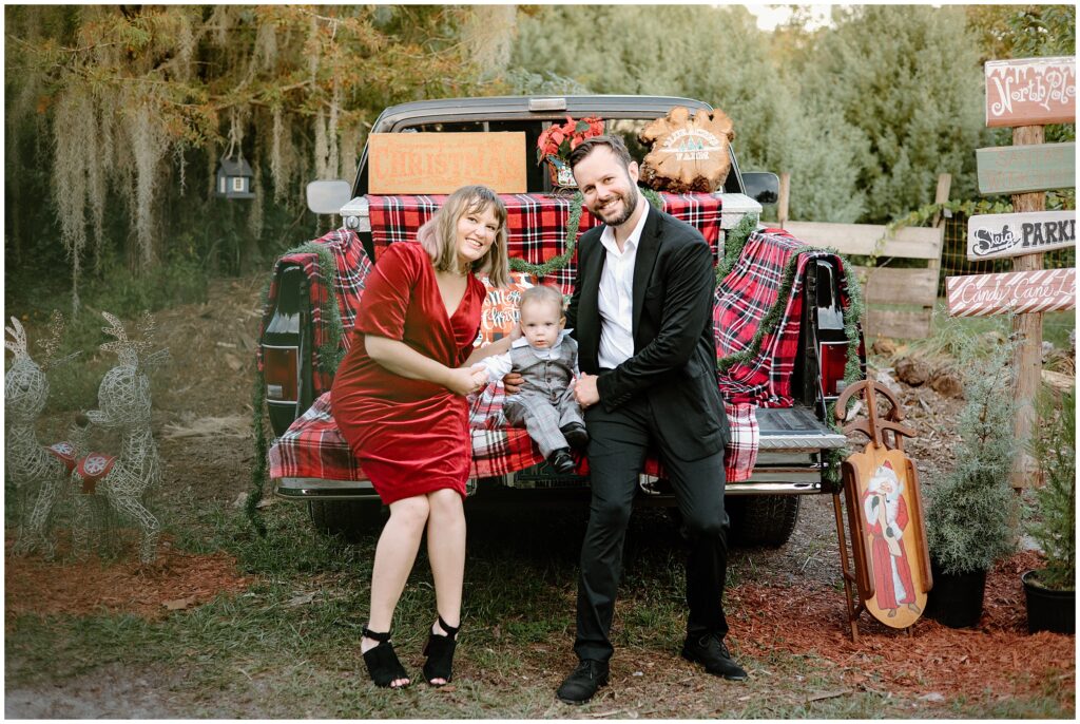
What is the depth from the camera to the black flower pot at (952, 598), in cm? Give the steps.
Edges: (959, 571), (952, 628)
Physical size across the view ≈ 21.5 cm
Size in the image = √((959 - 952)² + (628 - 571)²) = 57 px
Focal length ≈ 960 px
Depth = focal length × physical size / size in the image = 960 × 21.5 / 57 = 362.1 cm
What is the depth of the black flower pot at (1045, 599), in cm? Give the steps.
Edges: (1035, 571), (1035, 633)
Physical size across the view ≈ 22.2 cm
Size in the image = 633 - 571 = 62 px
Depth = focal length × physical size / size in the image = 960 × 22.2 / 62 = 343.7 cm
